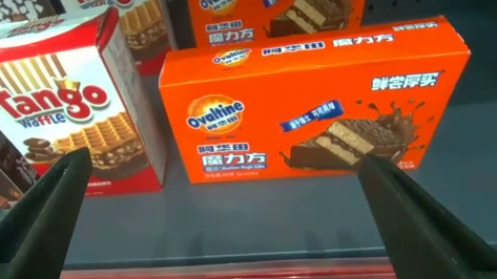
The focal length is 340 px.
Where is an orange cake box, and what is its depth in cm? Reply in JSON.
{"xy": [289, 104], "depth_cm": 21.3}
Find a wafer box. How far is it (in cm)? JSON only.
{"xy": [46, 74], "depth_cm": 19.7}
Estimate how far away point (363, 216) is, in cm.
23.8
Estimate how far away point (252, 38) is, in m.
0.37
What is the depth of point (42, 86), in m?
0.20
